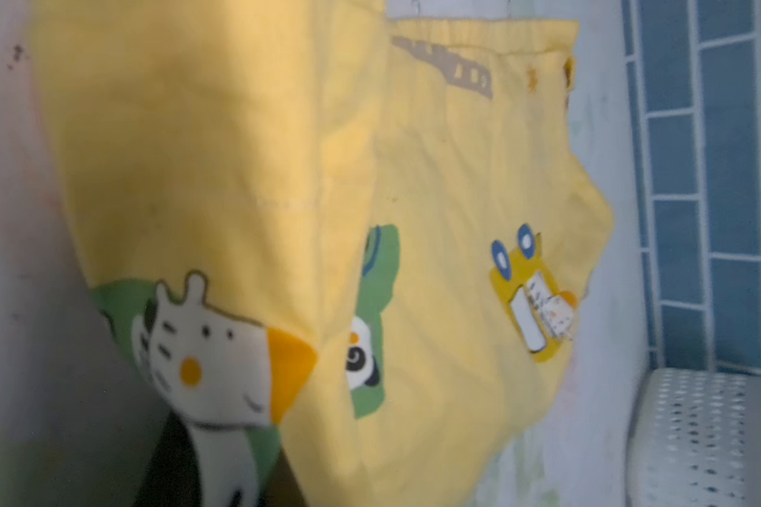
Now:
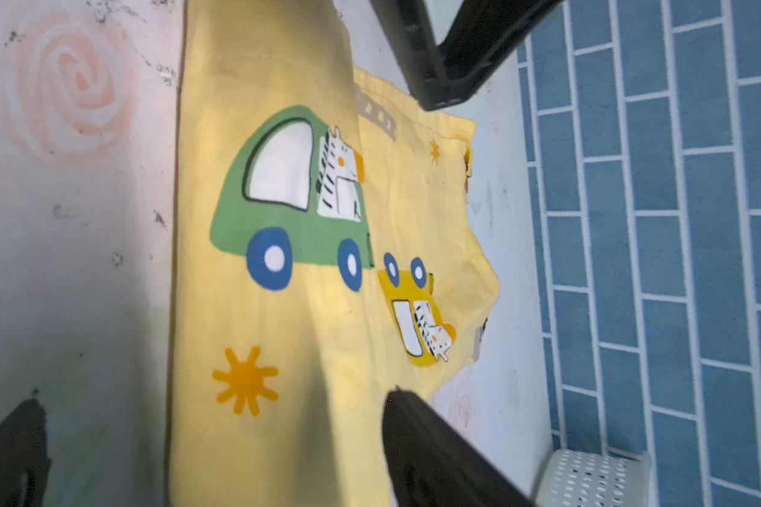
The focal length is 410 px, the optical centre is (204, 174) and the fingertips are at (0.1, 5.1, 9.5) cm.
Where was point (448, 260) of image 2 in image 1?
[553, 204]
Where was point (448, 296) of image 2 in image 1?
[559, 252]
